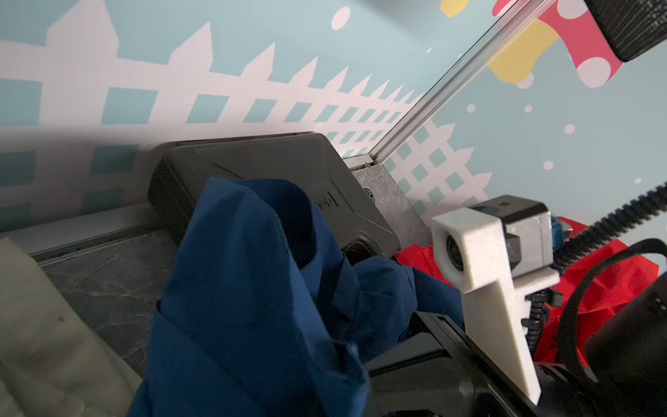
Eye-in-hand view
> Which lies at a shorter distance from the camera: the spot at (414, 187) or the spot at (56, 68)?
That's the spot at (56, 68).
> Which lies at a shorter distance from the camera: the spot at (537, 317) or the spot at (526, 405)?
That's the spot at (526, 405).
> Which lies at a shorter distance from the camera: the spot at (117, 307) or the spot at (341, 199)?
That's the spot at (117, 307).
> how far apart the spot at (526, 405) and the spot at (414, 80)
About 47.3 centimetres apart.
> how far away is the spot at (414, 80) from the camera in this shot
Around 51.0 centimetres.
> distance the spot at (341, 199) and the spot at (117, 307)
About 23.1 centimetres apart.
